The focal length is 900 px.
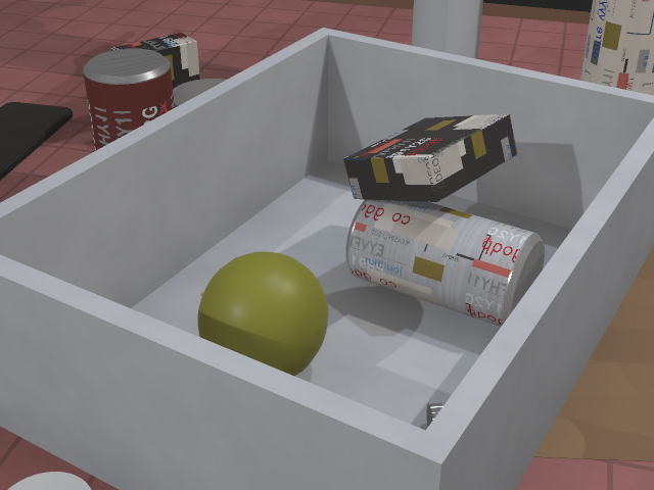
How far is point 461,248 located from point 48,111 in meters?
0.49

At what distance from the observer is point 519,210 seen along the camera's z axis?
728 mm

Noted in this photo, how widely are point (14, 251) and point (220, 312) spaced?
122mm

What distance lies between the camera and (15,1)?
120.8 centimetres

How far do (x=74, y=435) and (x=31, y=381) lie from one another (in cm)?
3.7

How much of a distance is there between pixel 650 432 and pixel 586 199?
22.1 centimetres

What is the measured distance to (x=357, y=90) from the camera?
0.76 metres

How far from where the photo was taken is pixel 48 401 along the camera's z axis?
484mm

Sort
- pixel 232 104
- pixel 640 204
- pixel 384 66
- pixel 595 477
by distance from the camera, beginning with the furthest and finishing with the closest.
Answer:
pixel 384 66 > pixel 232 104 > pixel 640 204 > pixel 595 477

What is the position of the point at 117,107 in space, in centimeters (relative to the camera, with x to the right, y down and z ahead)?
(-15.8, -10.3, 67.5)

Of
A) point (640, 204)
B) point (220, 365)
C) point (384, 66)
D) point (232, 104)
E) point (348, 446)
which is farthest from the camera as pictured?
point (384, 66)

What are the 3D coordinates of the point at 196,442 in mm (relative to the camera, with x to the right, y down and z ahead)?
(-62, 94, 425)

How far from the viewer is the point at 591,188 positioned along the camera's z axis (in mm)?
685

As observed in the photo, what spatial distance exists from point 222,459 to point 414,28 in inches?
20.93

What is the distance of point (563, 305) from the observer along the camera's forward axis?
18.04 inches

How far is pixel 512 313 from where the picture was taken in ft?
1.39

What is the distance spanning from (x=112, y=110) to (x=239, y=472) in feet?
1.16

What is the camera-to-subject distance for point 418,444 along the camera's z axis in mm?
351

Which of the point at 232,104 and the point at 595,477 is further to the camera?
the point at 232,104

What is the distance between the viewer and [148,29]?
111.5 cm

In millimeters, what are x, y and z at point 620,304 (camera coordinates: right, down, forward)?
(206, 42, 630)

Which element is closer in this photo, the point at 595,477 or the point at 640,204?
the point at 595,477
